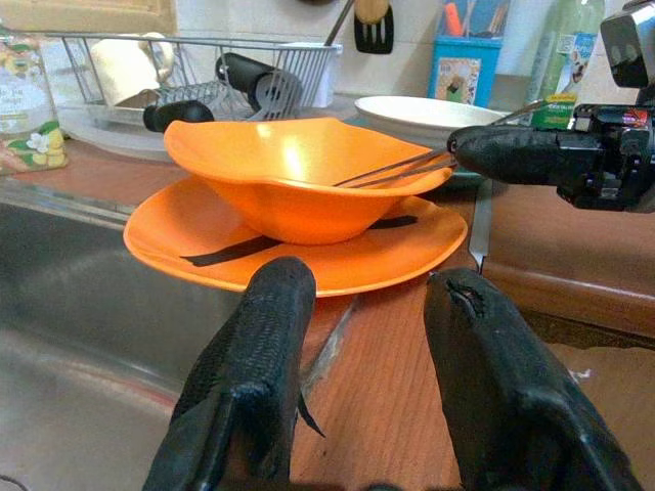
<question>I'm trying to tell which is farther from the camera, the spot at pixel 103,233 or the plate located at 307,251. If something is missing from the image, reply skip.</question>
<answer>the spot at pixel 103,233</answer>
